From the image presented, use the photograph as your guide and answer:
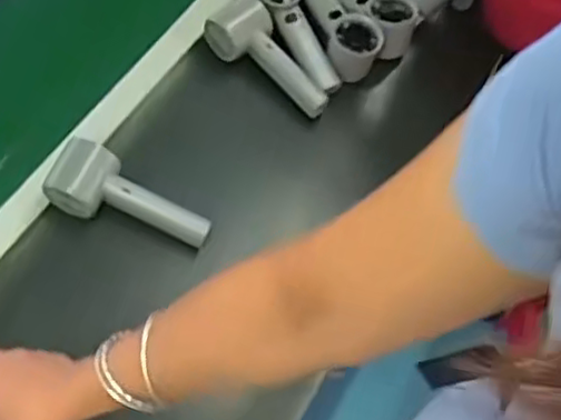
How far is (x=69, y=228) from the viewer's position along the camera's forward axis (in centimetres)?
70.3

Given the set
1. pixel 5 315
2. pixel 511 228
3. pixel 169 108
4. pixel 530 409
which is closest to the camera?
pixel 530 409

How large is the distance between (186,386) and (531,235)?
10.72 inches

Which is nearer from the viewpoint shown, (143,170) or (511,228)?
(511,228)

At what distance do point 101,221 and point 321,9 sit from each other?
33.7 centimetres

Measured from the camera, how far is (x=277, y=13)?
80.3 cm

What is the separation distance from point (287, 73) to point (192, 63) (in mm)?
104

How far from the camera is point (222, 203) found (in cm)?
87.0

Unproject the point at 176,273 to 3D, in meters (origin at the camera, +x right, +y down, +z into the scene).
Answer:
(-0.102, 0.062, 0.727)

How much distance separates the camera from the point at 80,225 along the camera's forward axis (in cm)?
70.6

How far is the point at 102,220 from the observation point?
712mm

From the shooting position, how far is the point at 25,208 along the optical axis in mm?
688

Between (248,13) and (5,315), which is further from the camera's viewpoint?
(248,13)

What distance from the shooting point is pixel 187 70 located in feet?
2.56

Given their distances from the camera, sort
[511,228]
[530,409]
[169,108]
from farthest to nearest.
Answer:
1. [169,108]
2. [511,228]
3. [530,409]

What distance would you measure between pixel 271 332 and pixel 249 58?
1.486 feet

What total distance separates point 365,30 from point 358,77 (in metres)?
0.05

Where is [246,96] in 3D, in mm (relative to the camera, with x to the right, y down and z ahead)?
(-37, -123, 789)

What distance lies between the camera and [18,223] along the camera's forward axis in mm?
689

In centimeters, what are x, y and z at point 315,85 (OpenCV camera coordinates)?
(3.8, -13.5, 79.5)

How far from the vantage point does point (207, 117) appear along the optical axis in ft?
2.62

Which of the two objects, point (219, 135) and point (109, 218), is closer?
point (109, 218)

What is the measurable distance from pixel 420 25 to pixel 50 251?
52.5 centimetres
